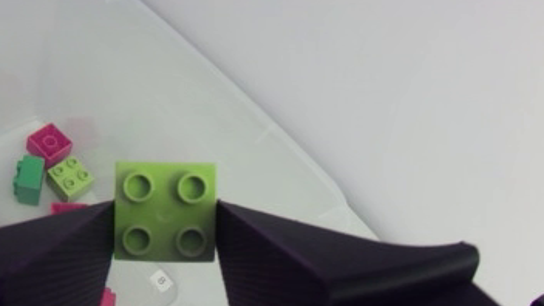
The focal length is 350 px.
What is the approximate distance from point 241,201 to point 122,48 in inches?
5.13

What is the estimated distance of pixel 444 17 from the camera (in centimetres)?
34.1

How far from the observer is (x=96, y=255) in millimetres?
72

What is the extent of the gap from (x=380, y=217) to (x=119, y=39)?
411 millimetres

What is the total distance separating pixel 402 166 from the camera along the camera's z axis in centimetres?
44.0

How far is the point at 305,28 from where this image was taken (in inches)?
16.72

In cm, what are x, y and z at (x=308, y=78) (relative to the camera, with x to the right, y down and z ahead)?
(5.0, -9.6, 45.3)

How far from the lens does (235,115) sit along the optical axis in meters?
0.199

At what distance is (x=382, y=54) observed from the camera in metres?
0.394

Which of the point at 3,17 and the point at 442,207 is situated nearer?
the point at 3,17

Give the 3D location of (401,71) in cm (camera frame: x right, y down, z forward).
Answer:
(15.8, -8.9, 39.3)

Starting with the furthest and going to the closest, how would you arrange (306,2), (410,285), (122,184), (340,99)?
1. (340,99)
2. (306,2)
3. (122,184)
4. (410,285)

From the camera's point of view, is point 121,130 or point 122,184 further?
point 121,130

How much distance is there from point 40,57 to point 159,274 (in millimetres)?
221

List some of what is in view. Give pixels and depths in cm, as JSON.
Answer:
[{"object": "green brick", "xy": [164, 210], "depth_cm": 9.7}]

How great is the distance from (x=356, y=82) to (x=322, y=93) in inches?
1.96

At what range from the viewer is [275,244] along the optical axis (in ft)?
0.199

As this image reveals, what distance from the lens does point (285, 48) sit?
450 millimetres
